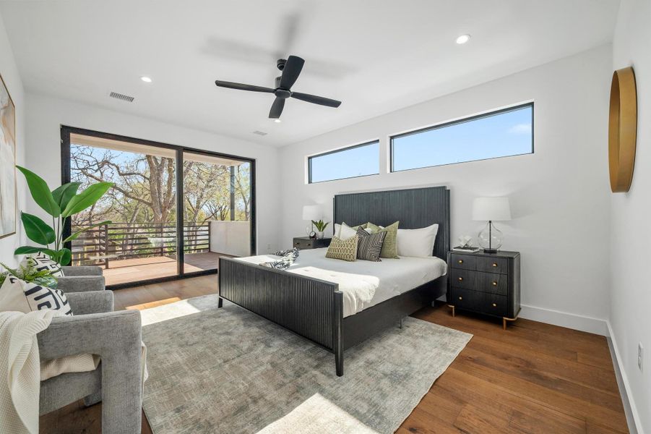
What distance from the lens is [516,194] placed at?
10.3 feet

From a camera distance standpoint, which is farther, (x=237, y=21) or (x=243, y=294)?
(x=243, y=294)

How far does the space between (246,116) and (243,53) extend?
5.93ft

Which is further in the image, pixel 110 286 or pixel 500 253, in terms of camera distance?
pixel 110 286

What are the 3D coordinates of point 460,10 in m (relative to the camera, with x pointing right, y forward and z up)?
(1.07, 2.18, 1.63)

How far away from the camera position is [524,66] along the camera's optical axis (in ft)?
9.86

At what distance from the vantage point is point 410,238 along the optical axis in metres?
3.69

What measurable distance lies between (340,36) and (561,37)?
203cm

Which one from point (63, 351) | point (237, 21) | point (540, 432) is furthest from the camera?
point (237, 21)

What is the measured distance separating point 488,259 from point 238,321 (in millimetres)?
2738

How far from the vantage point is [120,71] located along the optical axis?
3.05m

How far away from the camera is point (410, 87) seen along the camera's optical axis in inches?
137

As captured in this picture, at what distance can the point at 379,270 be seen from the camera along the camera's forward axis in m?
2.75

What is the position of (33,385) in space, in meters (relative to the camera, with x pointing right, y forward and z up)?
(-1.12, 1.05, -0.64)

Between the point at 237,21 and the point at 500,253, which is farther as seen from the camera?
the point at 500,253

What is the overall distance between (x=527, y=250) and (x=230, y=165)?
521 centimetres

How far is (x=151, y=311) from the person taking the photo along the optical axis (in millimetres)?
3295

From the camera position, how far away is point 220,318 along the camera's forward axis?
3055 mm

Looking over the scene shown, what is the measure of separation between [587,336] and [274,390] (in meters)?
2.93

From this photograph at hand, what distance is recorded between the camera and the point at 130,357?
130cm

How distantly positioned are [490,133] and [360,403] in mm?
3347

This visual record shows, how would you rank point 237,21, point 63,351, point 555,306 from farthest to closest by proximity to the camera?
point 555,306
point 237,21
point 63,351

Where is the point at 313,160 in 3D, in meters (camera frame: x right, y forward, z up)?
(-0.25, 5.89, 1.21)
